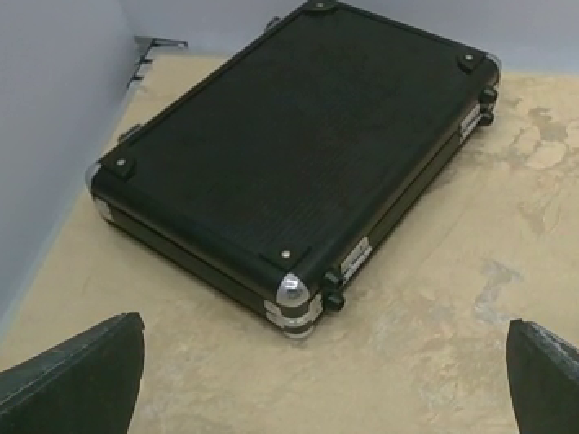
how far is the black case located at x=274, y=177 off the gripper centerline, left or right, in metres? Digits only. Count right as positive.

-0.051

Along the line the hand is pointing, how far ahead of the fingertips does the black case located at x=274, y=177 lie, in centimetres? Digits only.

25.1

